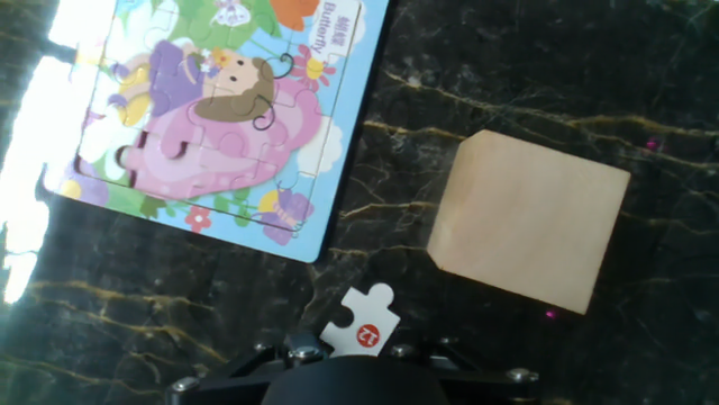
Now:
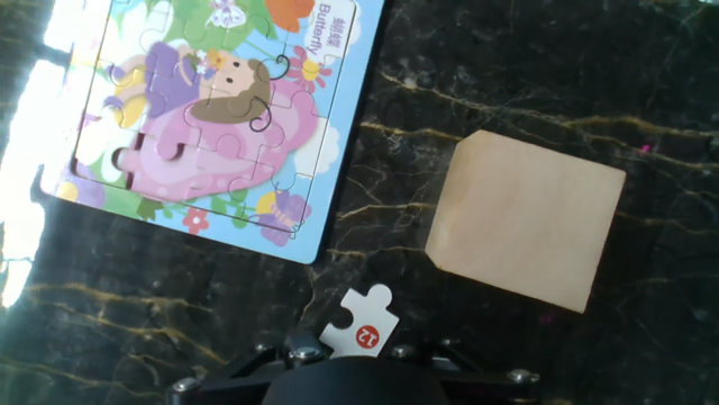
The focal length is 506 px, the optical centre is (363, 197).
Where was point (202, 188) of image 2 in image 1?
[205, 186]
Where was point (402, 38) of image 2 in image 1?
[407, 37]
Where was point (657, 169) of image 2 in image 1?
[662, 169]
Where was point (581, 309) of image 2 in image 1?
[582, 311]
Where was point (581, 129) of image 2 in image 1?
[585, 129]
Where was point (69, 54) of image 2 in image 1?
[74, 52]
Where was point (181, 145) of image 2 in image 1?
[184, 144]
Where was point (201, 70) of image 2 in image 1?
[205, 68]
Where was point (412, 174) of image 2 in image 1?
[415, 174]
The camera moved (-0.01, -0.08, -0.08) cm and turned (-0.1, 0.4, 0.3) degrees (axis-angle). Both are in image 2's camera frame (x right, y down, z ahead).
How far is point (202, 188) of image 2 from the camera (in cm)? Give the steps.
Match in image 1: (205, 186)
Lens distortion: small
Corrected for the turn = (205, 186) rotated by (0.1, -0.4, -0.3) degrees = (201, 186)
Shift in y = 186 - 188 = -2 px, too small to triangulate
Depth ≈ 26.2 cm
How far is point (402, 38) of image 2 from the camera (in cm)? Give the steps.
Match in image 1: (407, 37)
Lens distortion: small
Corrected for the turn = (407, 37) rotated by (0.1, -0.4, -0.3) degrees = (403, 36)
Shift in y = 36 - 38 = -2 px, too small to triangulate
Depth ≈ 26.1 cm
